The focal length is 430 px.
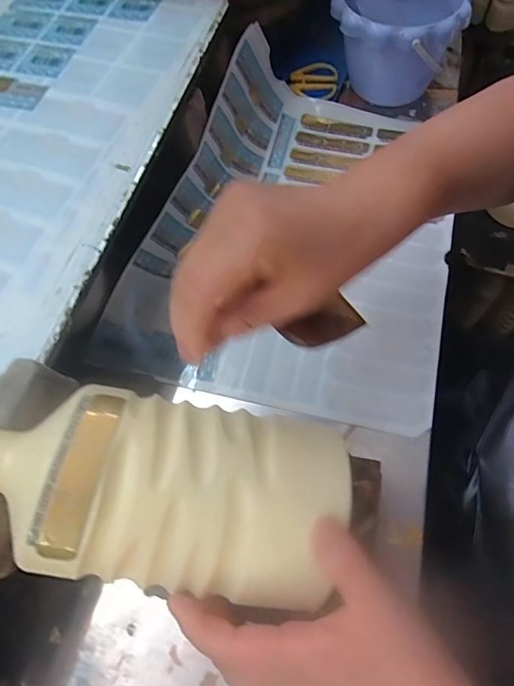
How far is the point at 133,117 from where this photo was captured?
383 mm

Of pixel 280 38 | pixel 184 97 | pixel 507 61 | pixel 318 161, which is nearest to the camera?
pixel 184 97

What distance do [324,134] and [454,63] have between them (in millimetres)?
239

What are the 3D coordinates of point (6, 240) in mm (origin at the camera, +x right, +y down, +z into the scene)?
(-184, -80, 351)

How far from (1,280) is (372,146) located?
0.42 meters

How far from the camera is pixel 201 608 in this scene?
25.1 centimetres

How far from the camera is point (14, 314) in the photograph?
32.5cm

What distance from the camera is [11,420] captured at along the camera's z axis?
271mm

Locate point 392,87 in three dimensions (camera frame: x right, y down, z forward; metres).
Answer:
(0.179, -0.332, 0.512)

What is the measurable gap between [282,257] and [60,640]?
35.0 cm

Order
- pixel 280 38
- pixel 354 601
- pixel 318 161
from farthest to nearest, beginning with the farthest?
pixel 280 38 → pixel 318 161 → pixel 354 601

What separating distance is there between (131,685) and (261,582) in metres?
0.17

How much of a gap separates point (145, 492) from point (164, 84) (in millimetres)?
351

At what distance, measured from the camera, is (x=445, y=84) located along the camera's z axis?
0.54 meters

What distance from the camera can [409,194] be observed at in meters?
0.23

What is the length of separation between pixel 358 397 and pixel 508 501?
0.17 m

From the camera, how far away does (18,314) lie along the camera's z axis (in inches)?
12.75

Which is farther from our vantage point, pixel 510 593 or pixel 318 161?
pixel 318 161

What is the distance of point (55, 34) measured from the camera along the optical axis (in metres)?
0.44

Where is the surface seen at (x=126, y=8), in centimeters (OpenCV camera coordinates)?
(-12.8, -34.6, 44.2)

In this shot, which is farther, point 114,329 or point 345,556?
point 114,329

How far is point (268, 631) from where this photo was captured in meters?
0.24

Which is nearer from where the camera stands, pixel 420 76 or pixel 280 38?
pixel 420 76
